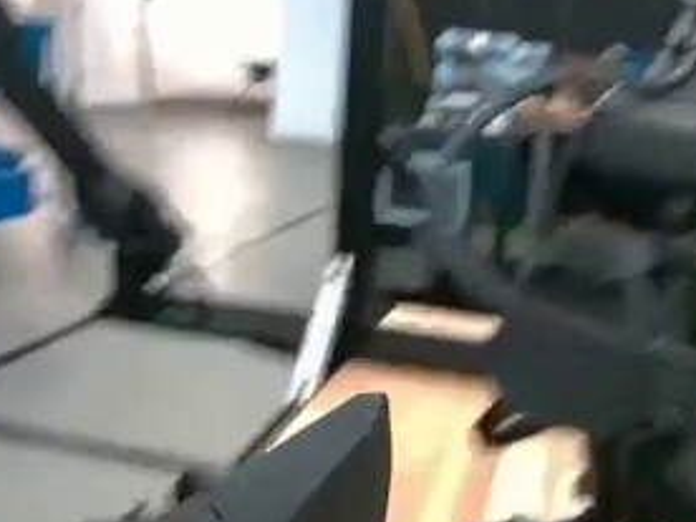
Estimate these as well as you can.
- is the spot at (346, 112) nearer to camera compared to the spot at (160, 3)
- yep
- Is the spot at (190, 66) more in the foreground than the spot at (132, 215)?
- nope
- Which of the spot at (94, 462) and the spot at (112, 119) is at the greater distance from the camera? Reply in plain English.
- That's the spot at (112, 119).
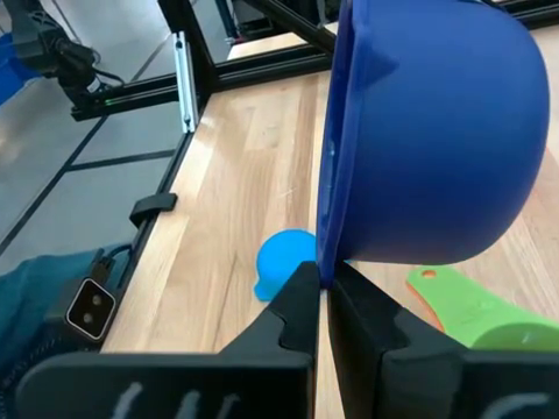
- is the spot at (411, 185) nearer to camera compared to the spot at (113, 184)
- yep
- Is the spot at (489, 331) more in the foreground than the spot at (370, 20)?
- nope
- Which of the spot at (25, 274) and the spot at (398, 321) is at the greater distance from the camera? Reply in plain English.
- That's the spot at (25, 274).
